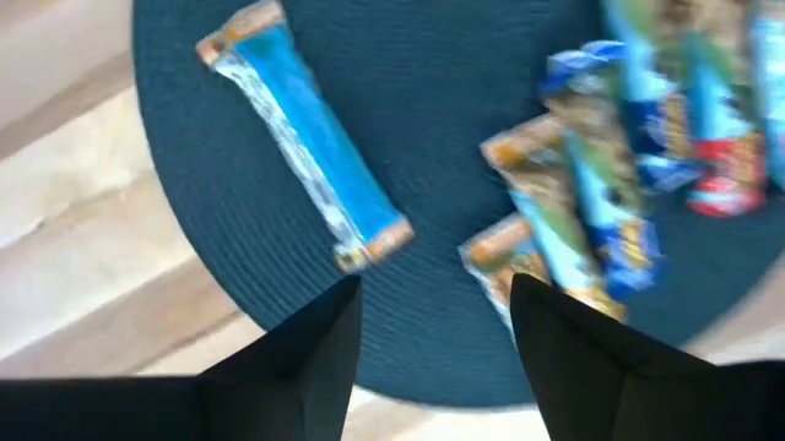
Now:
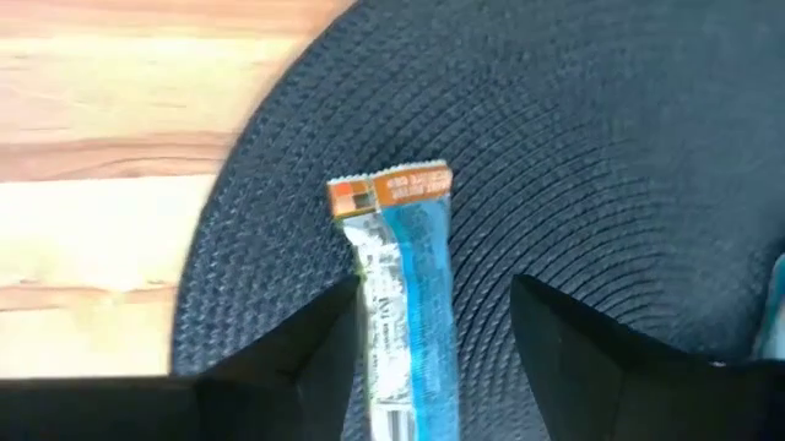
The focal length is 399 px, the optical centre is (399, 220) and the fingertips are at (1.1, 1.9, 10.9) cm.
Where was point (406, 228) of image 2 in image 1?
[254, 50]
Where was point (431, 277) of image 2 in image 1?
[284, 73]
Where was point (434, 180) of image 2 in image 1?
[267, 12]
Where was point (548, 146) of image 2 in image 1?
out of view
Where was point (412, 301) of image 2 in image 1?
[280, 97]
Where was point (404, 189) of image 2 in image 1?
[245, 26]
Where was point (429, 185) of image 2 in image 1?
[264, 17]
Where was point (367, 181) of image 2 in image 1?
[219, 35]
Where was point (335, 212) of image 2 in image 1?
[207, 62]
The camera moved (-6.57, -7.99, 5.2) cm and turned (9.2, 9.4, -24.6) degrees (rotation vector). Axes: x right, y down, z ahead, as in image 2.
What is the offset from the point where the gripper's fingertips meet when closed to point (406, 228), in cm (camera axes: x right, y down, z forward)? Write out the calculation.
Same point in image 1: (254, 50)
Lens distortion: small
Corrected for the turn = (254, 50) rotated by (-9.2, -9.4, 24.6) degrees = (262, 55)
Disparity in y = 55 − 228 = -173 px
Pixels from centre = 55 − 220 = -165 px
Depth = (focal length × move down − pixels from centre × move ahead) / disparity = (399 × (-7.99) − (-165) × 5.2) / (-173) = (-3188.01 − (-858)) / (-173) = -2330.01 / (-173) = 13.5 cm
Right of the camera = (x − centre x) × depth / focal length = (406 − 399) × 13.5 / 399 = 0.2 cm
Down from the camera = (y − centre y) × depth / focal length = (228 − 220) × 13.5 / 399 = 0.3 cm
From the fingertips = (right, down, depth) − fingertips = (0.2, 0.3, 13.5) − (1.1, 1.9, 10.9) = (-0.9, -1.6, 2.6) cm
Between the fingers? no
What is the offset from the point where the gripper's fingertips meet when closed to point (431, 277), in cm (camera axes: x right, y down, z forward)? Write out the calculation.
Same point in image 1: (284, 73)
Lens distortion: small
Corrected for the turn = (284, 73) rotated by (-9.2, -9.4, 24.6) degrees = (279, 88)
Disparity in y = 88 − 277 = -189 px
Pixels from centre = 88 − 220 = -132 px
Depth = (focal length × move down − pixels from centre × move ahead) / disparity = (399 × (-7.99) − (-132) × 5.2) / (-189) = (-3188.01 − (-686.4)) / (-189) = -2501.61 / (-189) = 13.2 cm
Right of the camera = (x − centre x) × depth / focal length = (431 − 399) × 13.2 / 399 = 1.1 cm
Down from the camera = (y − centre y) × depth / focal length = (277 − 220) × 13.2 / 399 = 1.9 cm
From the fingertips = (right, down, depth) − fingertips = (1.1, 1.9, 13.2) − (1.1, 1.9, 10.9) = (0.0, 0.0, 2.3) cm
Between the fingers? no
